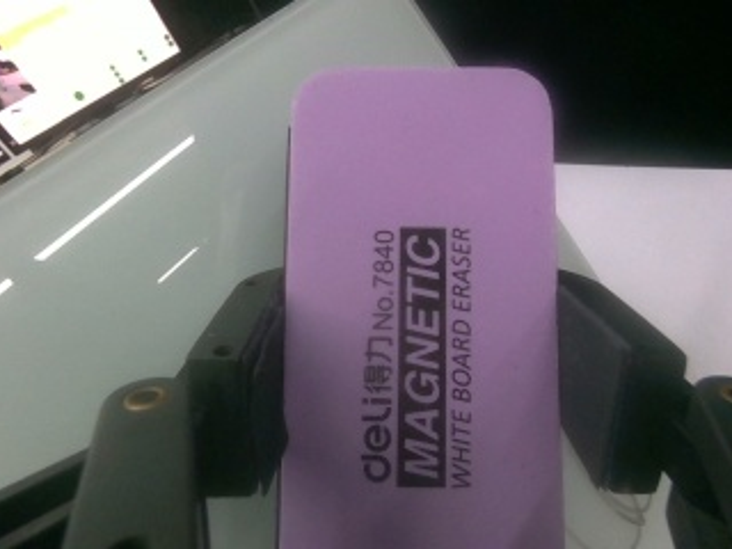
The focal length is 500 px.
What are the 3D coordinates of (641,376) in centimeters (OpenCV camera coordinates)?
(3.7, 1.3, 6.5)

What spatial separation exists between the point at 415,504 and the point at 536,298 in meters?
0.037

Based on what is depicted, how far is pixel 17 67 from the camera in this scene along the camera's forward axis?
55.23 inches

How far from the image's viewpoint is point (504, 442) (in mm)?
77

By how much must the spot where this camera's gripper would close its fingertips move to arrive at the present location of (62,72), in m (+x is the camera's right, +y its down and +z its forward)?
(-0.920, -0.615, 1.356)

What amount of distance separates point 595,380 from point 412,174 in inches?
1.64

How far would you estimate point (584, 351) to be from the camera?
0.074m

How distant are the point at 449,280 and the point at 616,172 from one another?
0.471 m

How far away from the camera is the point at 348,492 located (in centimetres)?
7.4

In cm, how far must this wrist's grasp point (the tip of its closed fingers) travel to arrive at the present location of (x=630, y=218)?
38.3

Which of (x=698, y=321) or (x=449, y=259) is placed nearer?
(x=449, y=259)

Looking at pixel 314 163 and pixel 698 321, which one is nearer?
pixel 314 163

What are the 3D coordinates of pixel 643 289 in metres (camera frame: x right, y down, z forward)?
(0.204, 0.011, 0.363)

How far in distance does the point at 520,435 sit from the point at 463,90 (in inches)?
2.24

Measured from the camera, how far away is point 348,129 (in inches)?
3.19

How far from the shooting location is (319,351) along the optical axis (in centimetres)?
7.7

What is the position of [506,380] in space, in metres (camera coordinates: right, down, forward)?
(0.022, 0.017, 0.078)

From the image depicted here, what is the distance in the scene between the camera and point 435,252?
79mm

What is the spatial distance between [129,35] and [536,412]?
182.2 centimetres

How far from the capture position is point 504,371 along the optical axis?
0.257 feet

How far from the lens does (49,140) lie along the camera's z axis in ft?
4.936

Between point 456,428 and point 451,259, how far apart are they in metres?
0.026

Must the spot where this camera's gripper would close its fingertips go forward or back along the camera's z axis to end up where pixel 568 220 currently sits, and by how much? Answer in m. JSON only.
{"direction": "forward", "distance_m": 0.340}

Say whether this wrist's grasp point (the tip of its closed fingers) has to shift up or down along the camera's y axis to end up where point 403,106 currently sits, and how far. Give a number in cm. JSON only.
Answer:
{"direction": "up", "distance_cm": 3.4}

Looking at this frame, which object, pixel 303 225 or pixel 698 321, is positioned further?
pixel 698 321
